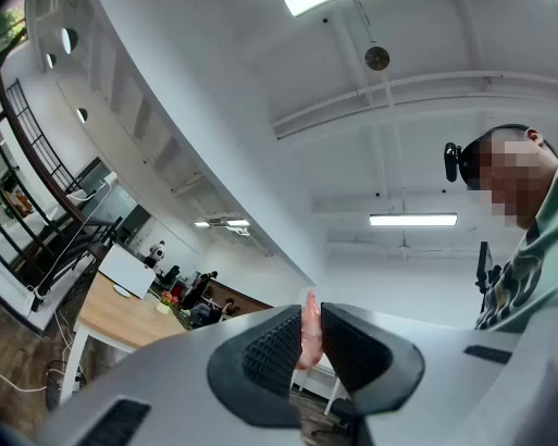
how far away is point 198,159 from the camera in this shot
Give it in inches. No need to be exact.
66
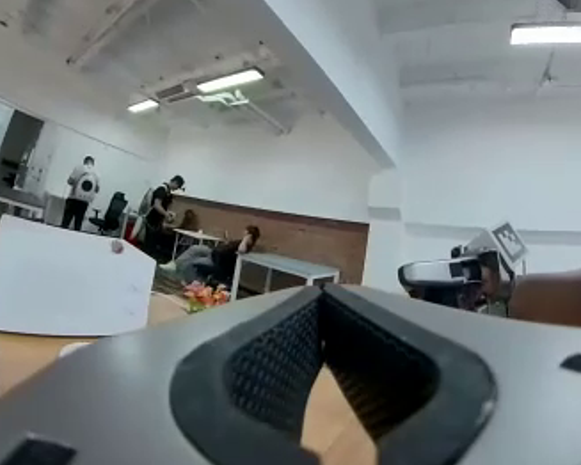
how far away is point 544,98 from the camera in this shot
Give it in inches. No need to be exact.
84
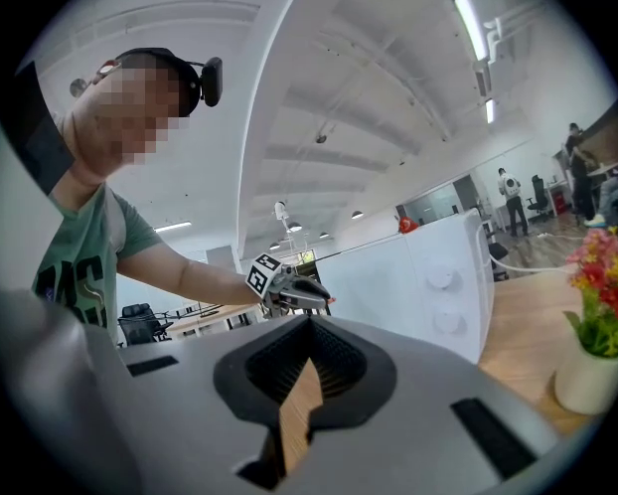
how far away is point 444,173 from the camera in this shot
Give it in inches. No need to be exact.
149
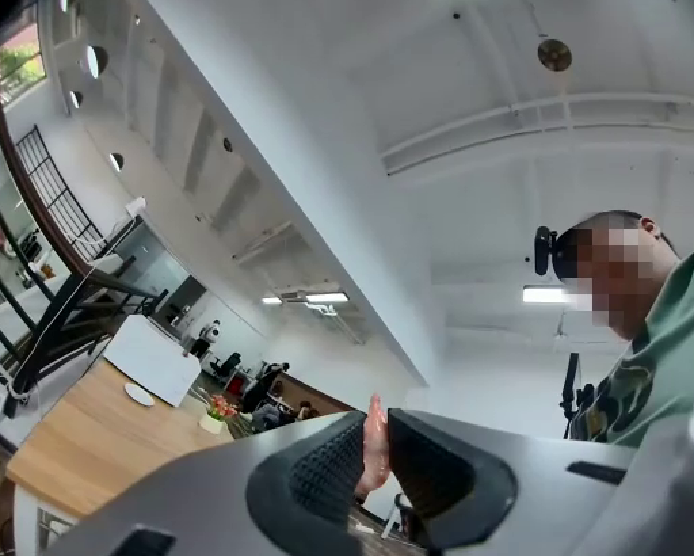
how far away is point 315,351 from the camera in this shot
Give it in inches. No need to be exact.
205
